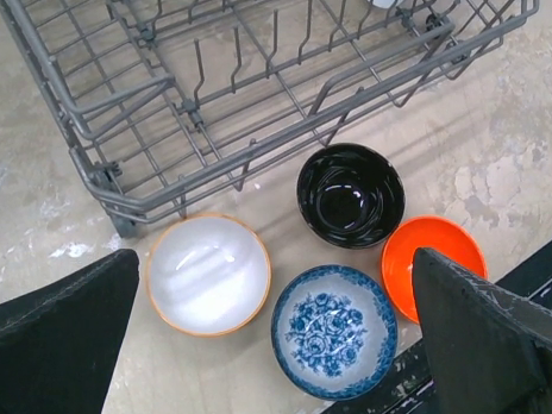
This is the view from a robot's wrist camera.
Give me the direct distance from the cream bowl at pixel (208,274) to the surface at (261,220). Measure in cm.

8.1 centimetres

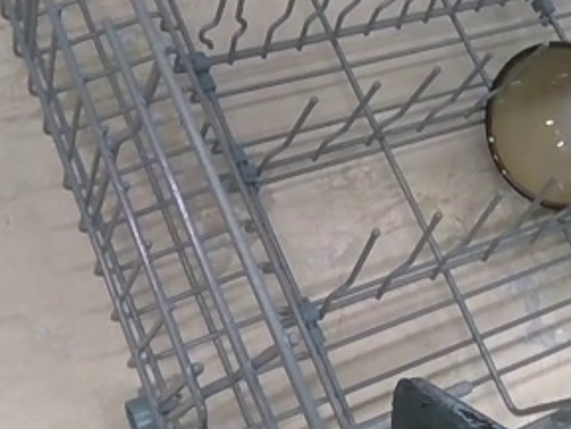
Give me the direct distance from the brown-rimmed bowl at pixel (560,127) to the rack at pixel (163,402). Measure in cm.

32.3 centimetres

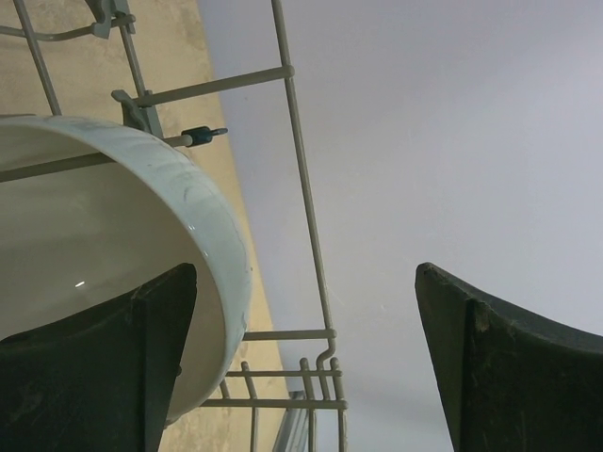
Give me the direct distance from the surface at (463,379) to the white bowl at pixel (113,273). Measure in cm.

17.3 centimetres

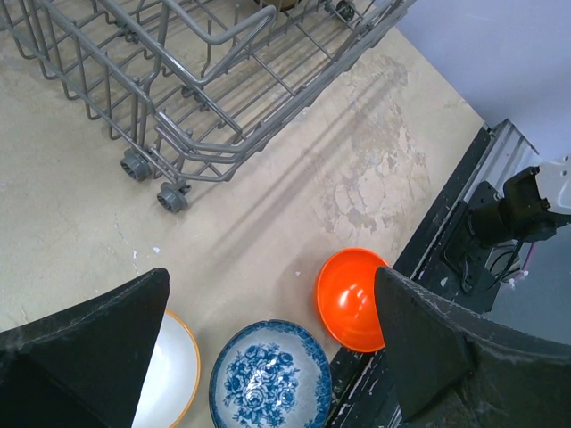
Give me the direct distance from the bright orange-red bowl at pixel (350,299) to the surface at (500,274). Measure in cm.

29.3 centimetres

